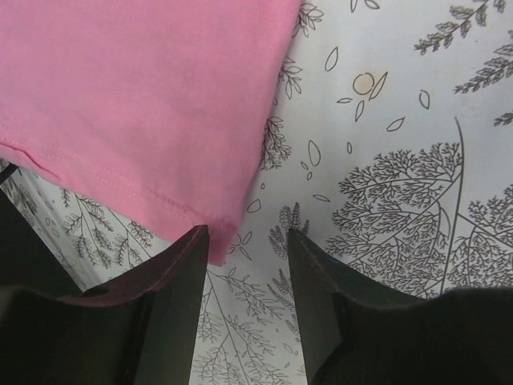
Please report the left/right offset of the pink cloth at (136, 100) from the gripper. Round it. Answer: 5 centimetres to the left, more or less.
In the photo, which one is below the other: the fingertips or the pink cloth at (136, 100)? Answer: The fingertips appear below the pink cloth at (136, 100) in the photo.
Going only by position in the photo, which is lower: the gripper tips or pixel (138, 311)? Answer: In the photo, pixel (138, 311) appears lower than the gripper tips.
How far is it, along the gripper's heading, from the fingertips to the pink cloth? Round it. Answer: 4 centimetres forward.
